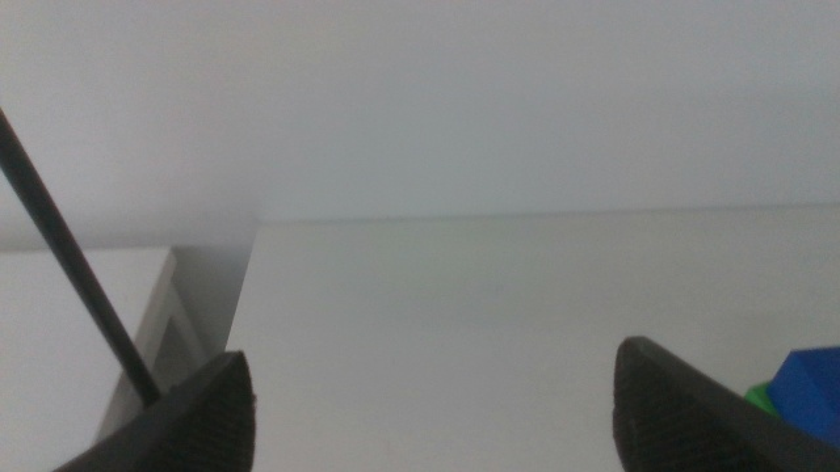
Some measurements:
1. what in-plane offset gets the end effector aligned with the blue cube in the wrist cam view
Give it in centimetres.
26.6 cm right, 18.0 cm down
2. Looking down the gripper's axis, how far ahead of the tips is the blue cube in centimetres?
25.1 cm
